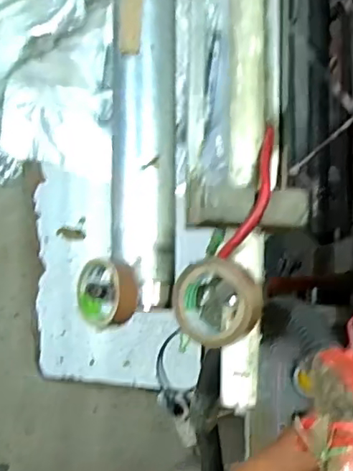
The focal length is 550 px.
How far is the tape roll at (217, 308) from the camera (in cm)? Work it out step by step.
Opposite edges: (217, 256), (217, 348)
Real span ≈ 4.8 cm
Apparent span = 348 − 256 = 92 px
Depth = focal length × real span / apparent span = 550 × 4.8 / 92 = 28.7 cm
